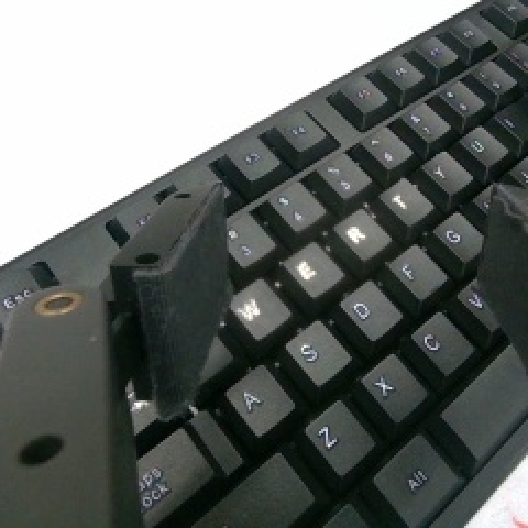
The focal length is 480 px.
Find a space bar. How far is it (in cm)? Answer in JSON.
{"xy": [500, 399], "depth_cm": 12.6}
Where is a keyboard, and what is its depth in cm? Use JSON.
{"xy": [364, 423], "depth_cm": 12.0}
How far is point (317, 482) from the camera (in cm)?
11.3
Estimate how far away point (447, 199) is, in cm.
15.1
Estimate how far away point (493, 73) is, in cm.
17.7
